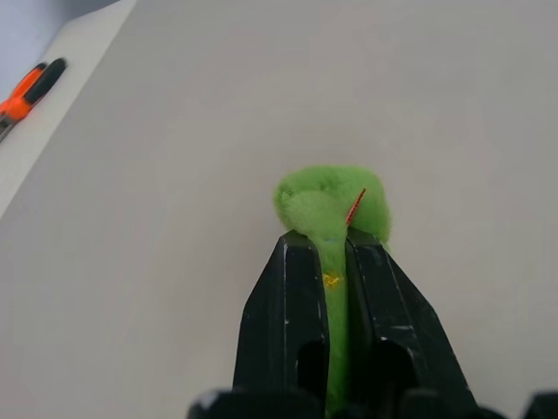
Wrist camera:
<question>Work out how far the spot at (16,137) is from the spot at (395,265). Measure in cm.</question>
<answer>59.7 centimeters.</answer>
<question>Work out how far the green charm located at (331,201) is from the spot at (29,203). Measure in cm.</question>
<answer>40.8 centimeters.</answer>
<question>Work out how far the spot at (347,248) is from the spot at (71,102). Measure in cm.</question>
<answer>52.2 centimeters.</answer>
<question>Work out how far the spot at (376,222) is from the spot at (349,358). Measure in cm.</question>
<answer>3.8 centimeters.</answer>
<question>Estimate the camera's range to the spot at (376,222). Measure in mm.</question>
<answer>97 millimeters.</answer>
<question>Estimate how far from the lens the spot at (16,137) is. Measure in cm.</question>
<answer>52.3 centimeters.</answer>
